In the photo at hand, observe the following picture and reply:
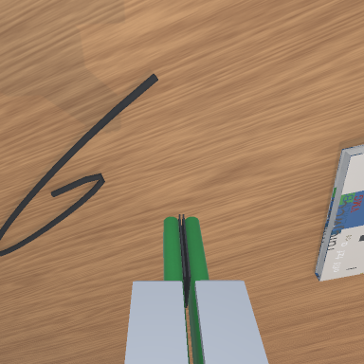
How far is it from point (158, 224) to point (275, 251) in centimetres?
12.0

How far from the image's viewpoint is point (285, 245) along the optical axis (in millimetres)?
245

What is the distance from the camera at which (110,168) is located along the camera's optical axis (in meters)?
0.17

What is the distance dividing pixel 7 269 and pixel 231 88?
0.24 m

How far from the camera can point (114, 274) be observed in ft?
0.80

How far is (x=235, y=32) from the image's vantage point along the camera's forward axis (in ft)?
0.44

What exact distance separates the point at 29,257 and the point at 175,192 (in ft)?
0.47

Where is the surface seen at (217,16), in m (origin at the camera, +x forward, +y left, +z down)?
(0.128, -0.017, -0.082)

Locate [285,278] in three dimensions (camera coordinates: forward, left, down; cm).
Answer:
(27.8, -10.8, 10.2)

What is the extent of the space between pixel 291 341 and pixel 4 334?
38.3cm

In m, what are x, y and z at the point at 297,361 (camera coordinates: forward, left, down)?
(0.433, -0.189, 0.296)

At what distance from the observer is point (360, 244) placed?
23.8 cm

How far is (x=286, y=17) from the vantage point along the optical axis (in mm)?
133

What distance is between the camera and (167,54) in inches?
5.32

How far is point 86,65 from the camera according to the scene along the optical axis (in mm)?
133

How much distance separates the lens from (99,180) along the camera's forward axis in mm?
173
